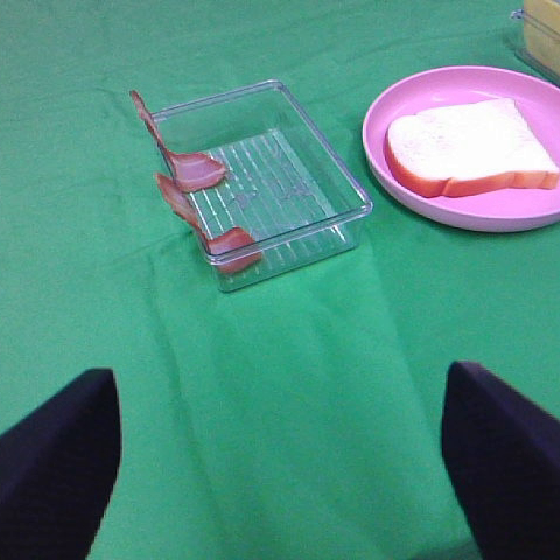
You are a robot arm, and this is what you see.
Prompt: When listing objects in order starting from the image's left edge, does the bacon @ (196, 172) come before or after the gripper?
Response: before

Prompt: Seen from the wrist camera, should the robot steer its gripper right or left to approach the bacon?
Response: left

